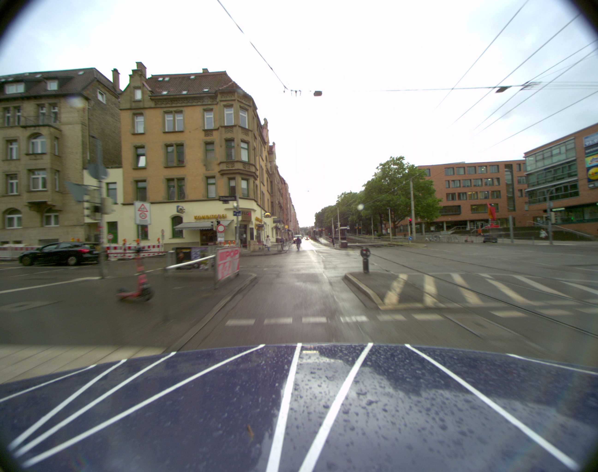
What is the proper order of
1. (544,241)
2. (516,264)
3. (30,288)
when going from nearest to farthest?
1. (30,288)
2. (516,264)
3. (544,241)

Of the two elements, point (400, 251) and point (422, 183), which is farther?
point (422, 183)

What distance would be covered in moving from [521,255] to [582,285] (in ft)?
33.6

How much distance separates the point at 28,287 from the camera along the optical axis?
7.13 meters

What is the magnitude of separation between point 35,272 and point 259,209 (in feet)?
56.8

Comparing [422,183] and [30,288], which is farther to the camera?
[422,183]

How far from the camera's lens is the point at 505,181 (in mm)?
52909

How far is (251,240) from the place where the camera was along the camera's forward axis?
21448 mm

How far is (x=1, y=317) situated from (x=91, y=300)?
1.40 meters

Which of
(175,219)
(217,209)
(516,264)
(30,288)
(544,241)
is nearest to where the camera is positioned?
(30,288)

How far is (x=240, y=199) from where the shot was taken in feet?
66.0

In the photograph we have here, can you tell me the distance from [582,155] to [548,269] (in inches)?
1637

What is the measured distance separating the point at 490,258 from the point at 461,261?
297 centimetres

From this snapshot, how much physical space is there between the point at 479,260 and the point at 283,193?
168 ft

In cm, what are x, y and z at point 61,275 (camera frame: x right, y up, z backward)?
(-1102, -174, -971)

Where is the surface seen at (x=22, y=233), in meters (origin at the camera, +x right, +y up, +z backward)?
(-27.19, 0.45, -20.60)

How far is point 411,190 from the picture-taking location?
126 feet

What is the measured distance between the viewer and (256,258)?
17.0 metres

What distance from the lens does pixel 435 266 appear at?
36.5 ft

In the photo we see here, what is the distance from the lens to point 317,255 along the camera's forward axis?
2032cm

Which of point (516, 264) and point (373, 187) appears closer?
point (516, 264)

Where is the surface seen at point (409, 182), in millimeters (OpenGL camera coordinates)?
(21394, 10997, -41159)

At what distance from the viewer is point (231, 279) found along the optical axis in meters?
7.02
